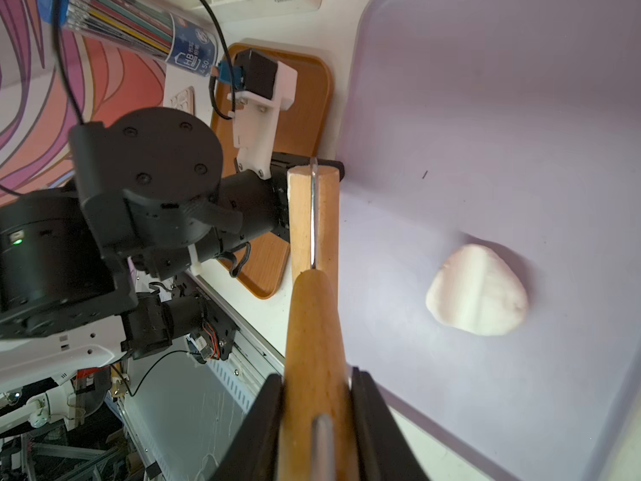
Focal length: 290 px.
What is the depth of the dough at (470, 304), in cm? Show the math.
Actual span ~ 6.9 cm
Edge pixels: (449, 325), (508, 267)
Span in pixels = sqrt((508 - 449)**2 + (325 - 267)**2) = 83 px
Depth = focal length * actual span / span in pixels = 290 * 6.9 / 83 = 24.1 cm
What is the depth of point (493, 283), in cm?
24.4
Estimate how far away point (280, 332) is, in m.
0.408
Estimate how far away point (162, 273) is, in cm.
22.3
